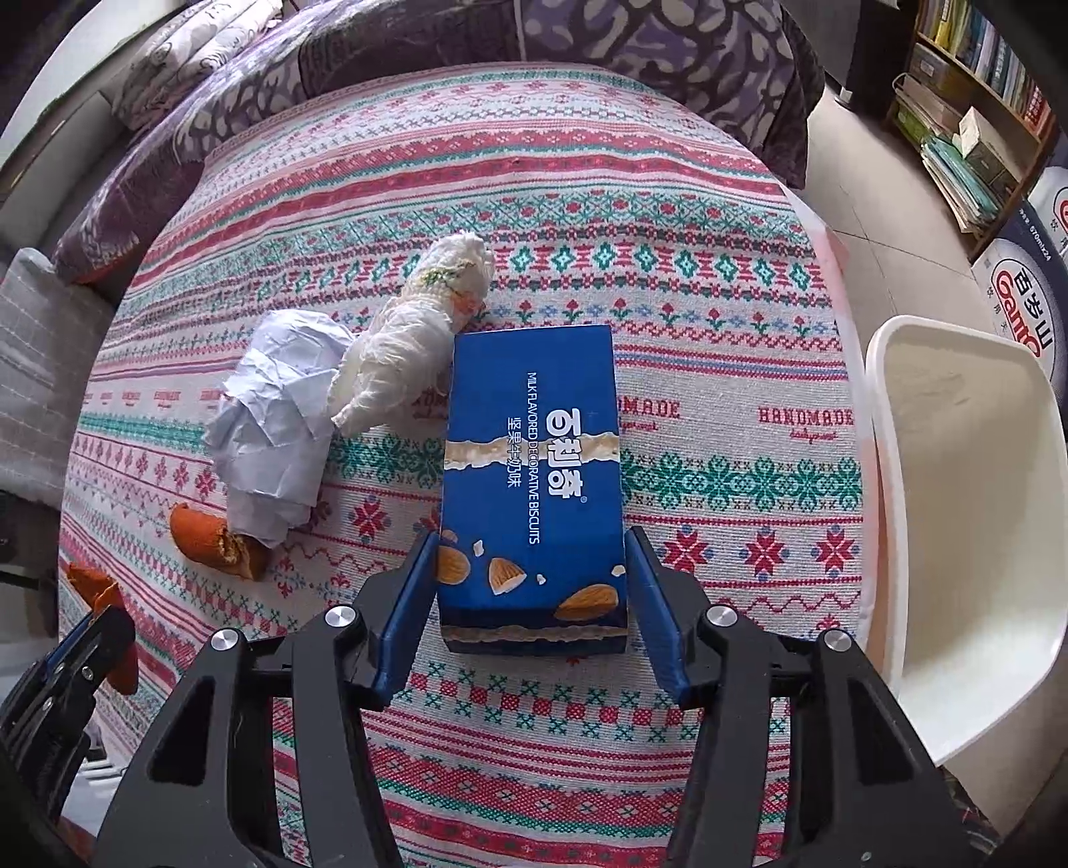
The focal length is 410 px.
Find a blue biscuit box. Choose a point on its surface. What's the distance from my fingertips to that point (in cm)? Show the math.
Where the fingertips would meet: pixel (537, 550), depth: about 12.9 cm
Blue biscuit box: pixel (532, 577), depth: about 11.1 cm
Forward = object depth - fingertip depth = 11.1 - 12.9 = -1.8 cm
Right of the fingertips: about -0.2 cm
Down from the fingertips: about 0.3 cm
Total distance = sqrt(forward^2 + right^2 + down^2) = sqrt((-1.8)^2 + (-0.2)^2 + 0.3^2) = 1.8 cm
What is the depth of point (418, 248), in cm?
18.2
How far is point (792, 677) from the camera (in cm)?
6.2
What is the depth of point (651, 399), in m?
0.141
